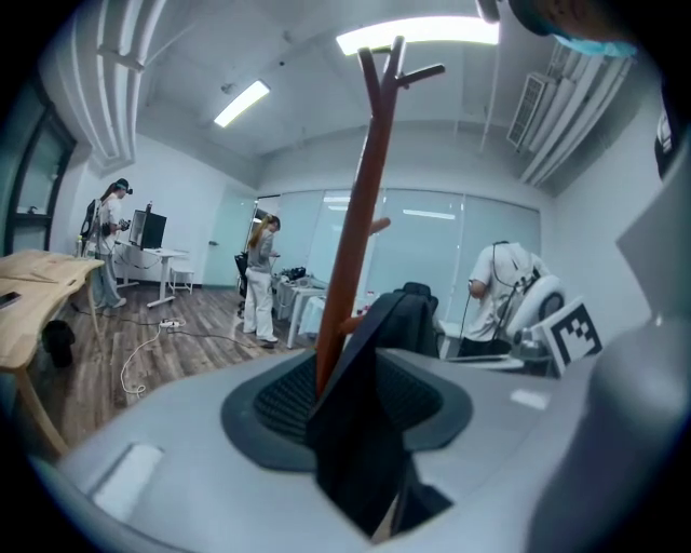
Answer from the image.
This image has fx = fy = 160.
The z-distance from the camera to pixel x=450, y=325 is 160 cm.
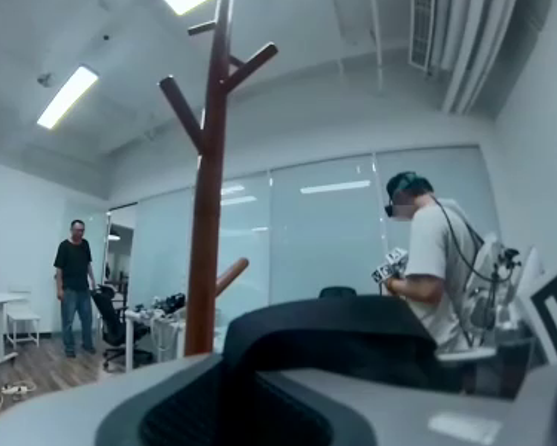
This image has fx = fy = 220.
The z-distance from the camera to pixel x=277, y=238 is 240 cm.
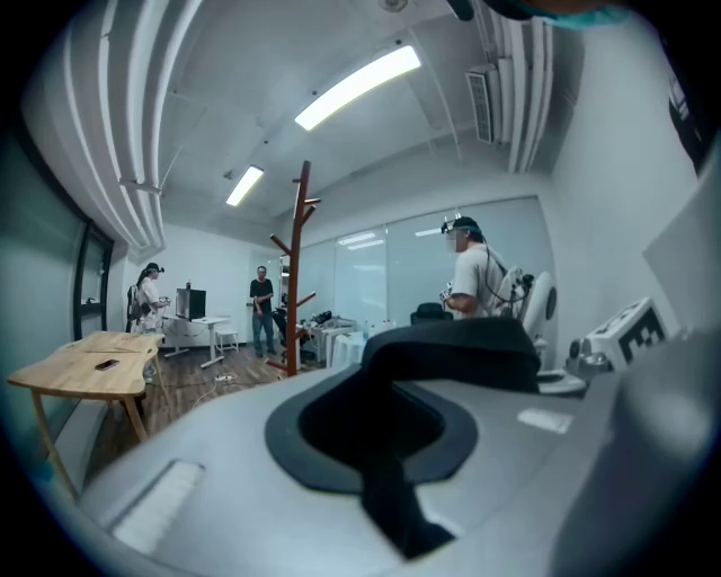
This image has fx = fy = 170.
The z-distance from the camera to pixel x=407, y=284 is 244 cm.
